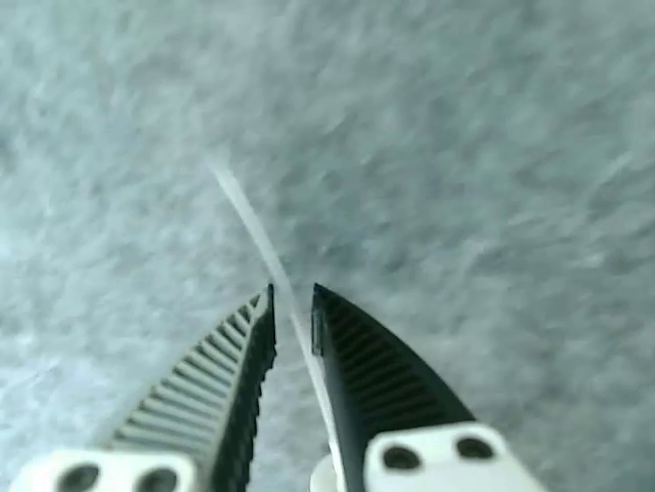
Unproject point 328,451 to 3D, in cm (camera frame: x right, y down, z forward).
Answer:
(0.1, 6.6, 15.1)

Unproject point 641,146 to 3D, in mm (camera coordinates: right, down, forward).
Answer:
(74, -24, 109)

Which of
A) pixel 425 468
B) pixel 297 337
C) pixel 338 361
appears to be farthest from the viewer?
pixel 297 337

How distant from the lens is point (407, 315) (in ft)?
0.430

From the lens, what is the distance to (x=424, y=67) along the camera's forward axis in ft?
0.345

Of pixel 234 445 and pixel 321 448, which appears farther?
pixel 321 448

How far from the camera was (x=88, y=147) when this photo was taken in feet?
0.382

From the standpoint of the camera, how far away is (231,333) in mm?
107

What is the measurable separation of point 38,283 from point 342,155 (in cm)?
9.3

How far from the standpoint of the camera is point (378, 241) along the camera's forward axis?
0.398 feet

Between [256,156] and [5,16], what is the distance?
0.212 ft

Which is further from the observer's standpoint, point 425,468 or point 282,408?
point 282,408

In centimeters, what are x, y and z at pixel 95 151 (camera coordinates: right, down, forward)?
(-5.8, -2.5, 11.7)

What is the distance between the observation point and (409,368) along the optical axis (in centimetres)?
9.6

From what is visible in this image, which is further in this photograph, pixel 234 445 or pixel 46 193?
pixel 46 193

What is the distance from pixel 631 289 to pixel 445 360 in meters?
0.053

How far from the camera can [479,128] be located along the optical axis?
4.35 inches

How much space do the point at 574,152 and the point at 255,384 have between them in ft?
0.305

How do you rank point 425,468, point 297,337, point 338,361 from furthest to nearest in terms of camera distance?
point 297,337, point 338,361, point 425,468

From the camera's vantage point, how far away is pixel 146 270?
12.9 centimetres

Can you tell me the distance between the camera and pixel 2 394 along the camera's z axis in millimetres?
146

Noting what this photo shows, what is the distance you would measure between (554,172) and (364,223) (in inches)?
1.89
